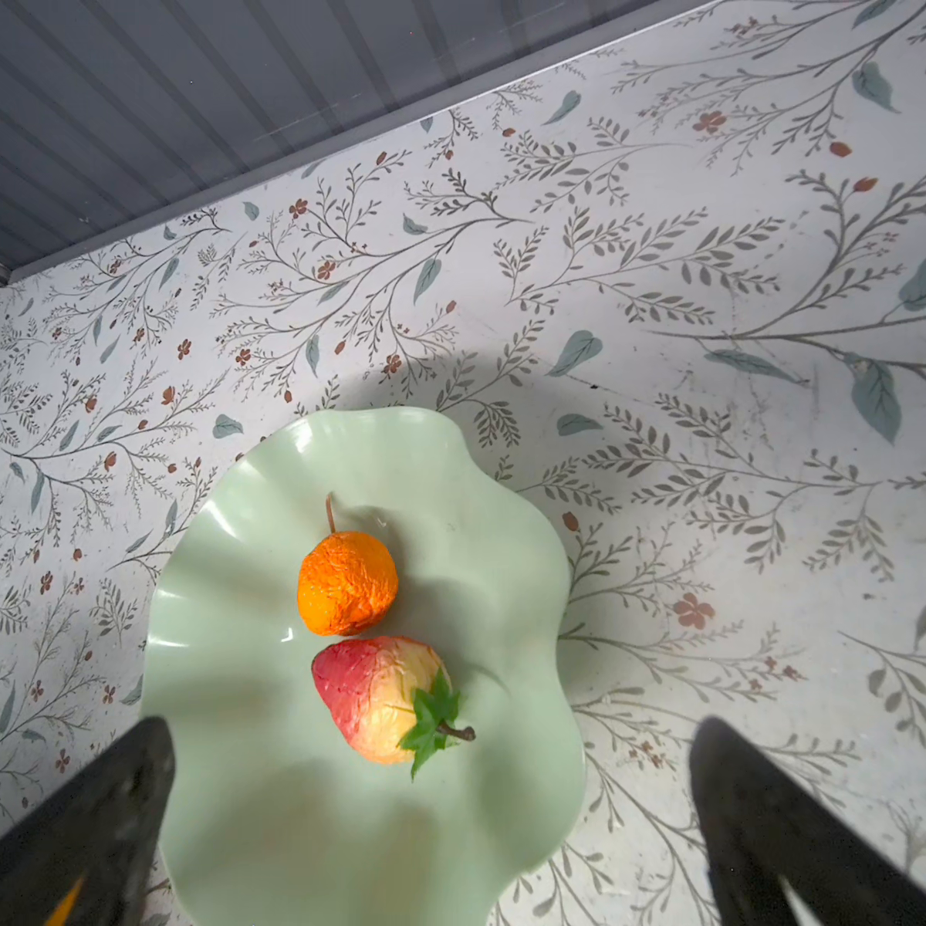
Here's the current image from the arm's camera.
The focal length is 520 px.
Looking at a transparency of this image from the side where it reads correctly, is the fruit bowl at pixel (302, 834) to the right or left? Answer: left
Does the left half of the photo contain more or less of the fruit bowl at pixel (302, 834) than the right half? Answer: more
